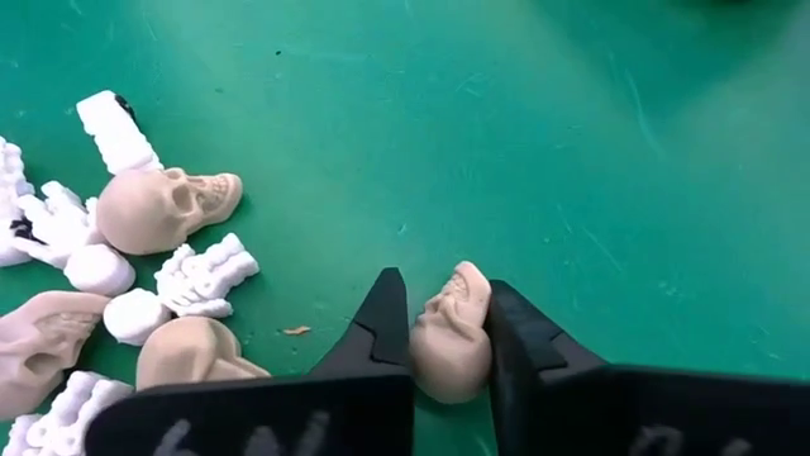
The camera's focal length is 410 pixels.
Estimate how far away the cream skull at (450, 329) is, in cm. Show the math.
Real size ≈ 2.7 cm
Opposite edges: (450, 278), (450, 403)
Apparent size = 403 - 278 = 125 px
Distance from the camera = focal length · real size / apparent size = 410 · 2.7 / 125 = 8.9 cm
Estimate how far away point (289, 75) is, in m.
0.127
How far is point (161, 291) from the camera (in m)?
0.088
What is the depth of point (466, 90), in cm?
13.0
